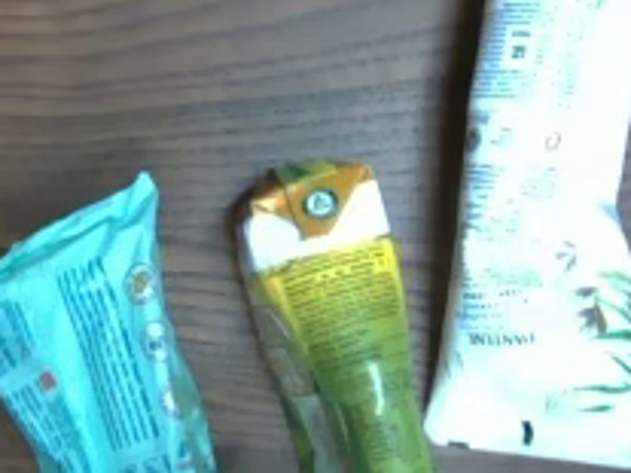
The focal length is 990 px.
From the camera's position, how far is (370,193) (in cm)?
29.8

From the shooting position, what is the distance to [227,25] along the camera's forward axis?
1.146 ft

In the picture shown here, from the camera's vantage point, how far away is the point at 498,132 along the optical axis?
315 mm

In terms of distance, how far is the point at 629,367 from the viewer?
31.2 cm

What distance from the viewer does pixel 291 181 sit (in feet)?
0.977

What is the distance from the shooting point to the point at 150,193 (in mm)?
321

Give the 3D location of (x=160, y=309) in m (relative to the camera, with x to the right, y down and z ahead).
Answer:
(-0.050, 0.023, 0.312)

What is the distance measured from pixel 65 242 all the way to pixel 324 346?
0.090 m

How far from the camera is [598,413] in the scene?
0.306 meters

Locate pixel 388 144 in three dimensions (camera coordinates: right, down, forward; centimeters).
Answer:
(2.4, -3.2, 35.4)

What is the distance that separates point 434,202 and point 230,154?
73 mm

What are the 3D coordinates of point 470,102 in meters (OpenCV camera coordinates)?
(0.048, -0.042, 0.323)

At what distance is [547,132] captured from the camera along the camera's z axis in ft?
1.034

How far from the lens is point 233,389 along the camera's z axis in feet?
1.129

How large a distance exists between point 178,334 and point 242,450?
0.152 feet
